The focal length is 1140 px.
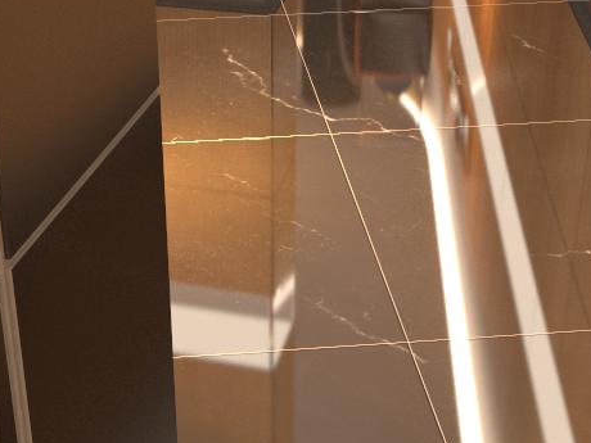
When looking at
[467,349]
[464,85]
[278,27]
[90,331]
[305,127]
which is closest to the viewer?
[90,331]

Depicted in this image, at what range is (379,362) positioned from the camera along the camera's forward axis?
240cm

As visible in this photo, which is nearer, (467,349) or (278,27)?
(467,349)

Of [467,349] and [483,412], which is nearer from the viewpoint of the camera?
[483,412]

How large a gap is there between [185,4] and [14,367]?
3352 millimetres

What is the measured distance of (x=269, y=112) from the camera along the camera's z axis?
11.3ft

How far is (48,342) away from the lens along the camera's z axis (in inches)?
43.3

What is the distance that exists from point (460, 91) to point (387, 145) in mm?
453

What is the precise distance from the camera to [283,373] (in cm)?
237

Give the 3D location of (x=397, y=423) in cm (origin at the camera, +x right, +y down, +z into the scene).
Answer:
(19, 38, 224)

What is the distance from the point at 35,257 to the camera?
1.04m

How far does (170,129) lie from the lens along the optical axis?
334cm

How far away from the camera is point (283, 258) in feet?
8.98

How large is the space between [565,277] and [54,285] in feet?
5.92

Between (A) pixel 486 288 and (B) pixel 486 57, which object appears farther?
(B) pixel 486 57

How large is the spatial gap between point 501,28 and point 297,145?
1.17 meters

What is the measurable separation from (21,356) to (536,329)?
166 cm

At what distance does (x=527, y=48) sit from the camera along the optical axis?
12.8ft

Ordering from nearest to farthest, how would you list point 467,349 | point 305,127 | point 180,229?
point 467,349 < point 180,229 < point 305,127

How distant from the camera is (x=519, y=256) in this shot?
2761mm

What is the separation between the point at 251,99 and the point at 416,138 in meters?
0.55

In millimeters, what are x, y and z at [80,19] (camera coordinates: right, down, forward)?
(-205, -192, 1068)

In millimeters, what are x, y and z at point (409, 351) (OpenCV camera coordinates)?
(236, 269, 2437)
